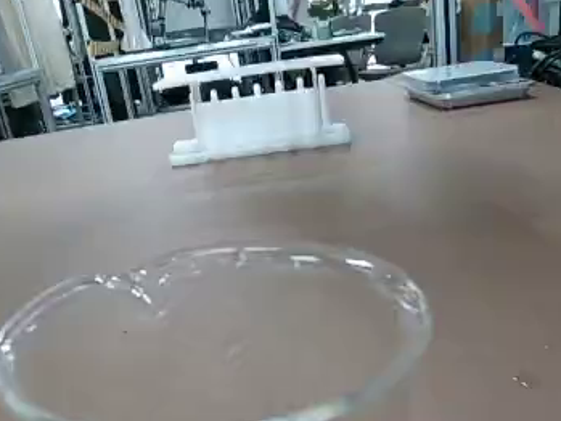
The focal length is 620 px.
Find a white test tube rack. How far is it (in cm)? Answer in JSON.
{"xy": [282, 121], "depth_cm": 75.3}
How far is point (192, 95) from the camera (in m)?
0.750
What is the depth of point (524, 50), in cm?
103.9
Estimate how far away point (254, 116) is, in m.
0.752
